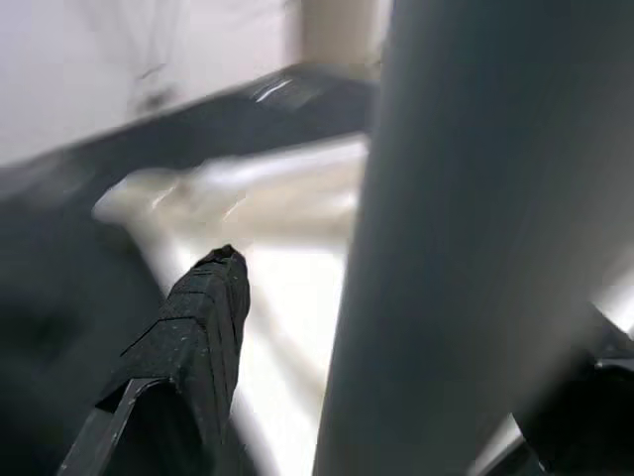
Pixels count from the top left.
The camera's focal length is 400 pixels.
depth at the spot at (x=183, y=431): 2.5 inches
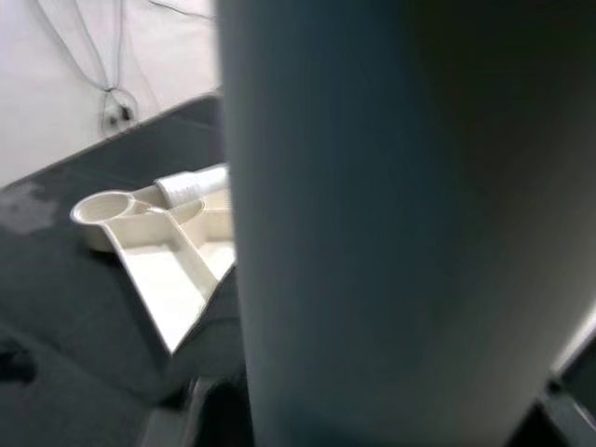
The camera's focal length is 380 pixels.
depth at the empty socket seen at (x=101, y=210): 16.7 inches
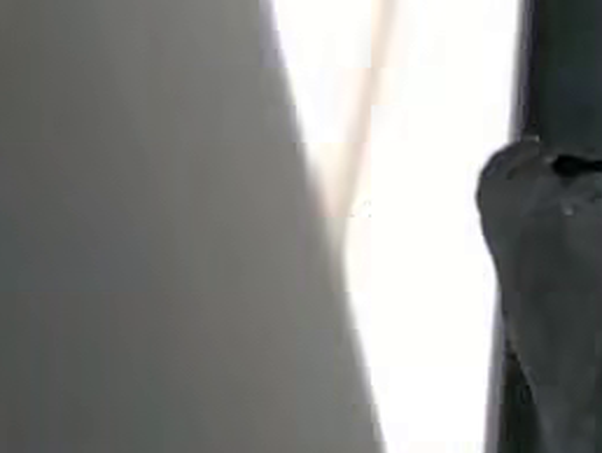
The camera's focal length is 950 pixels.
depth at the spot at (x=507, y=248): 3.7 inches
